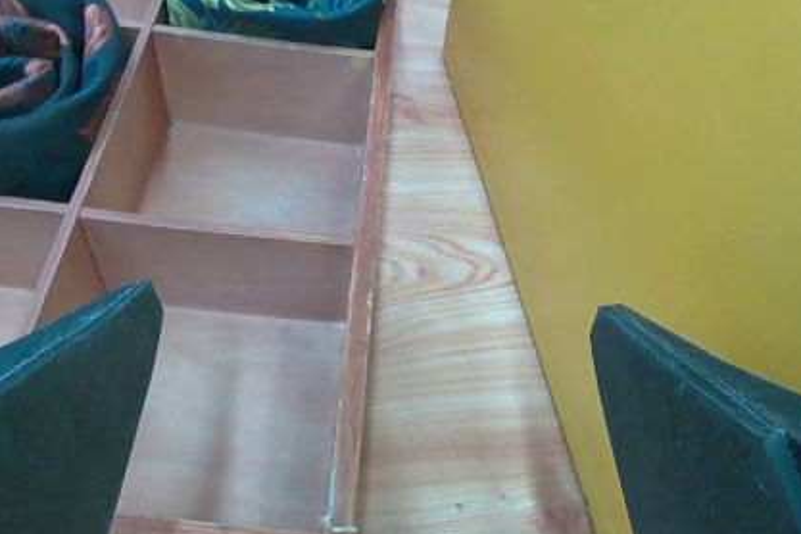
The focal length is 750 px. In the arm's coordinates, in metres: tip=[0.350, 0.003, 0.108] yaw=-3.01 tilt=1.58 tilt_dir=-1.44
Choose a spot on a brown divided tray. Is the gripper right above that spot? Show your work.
Brown divided tray: at (233, 181)
Going straight down, the gripper lands at: (361, 423)
Error right in the picture ≈ -0.052 m
Error up in the picture ≈ 0.114 m
Picture right, in the arm's axes = (cos(yaw), sin(yaw)) = (cos(-3.01), sin(-3.01)) = (-0.991, -0.131)
Picture up, in the arm's axes = (-sin(yaw), cos(yaw)) = (0.131, -0.991)
Move = error right · picture right + error up · picture up = -0.052 · (-0.991, -0.131) + 0.114 · (0.131, -0.991) = (0.066, -0.106) m
Goal = tip + move = (0.350, 0.003) + (0.066, -0.106) = (0.416, -0.103) m
Length of the move = √(0.066² + (-0.106)²) = 0.125 m
Lined up (within 0.02 m)? 0.125 ≥ 0.02, so no
